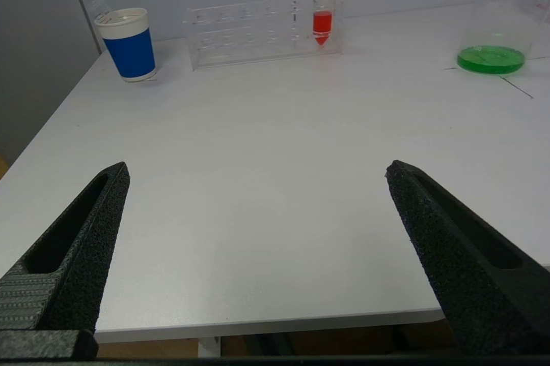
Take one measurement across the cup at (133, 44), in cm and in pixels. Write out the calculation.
Physical size ~ 6.6 cm
Opposite edges: (108, 48), (151, 42)
Apparent size = sqrt((151 - 108)**2 + (48 - 42)**2) = 43 px
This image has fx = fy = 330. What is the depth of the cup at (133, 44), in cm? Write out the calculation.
Distance from the camera = focal length * physical size / apparent size = 330 * 6.6 / 43 = 50.7 cm
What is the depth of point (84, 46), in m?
0.739
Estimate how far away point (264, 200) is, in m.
0.296
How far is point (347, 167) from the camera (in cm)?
31.5
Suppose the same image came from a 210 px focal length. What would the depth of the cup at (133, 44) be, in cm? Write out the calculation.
Distance from the camera = focal length * physical size / apparent size = 210 * 6.6 / 43 = 32.2 cm
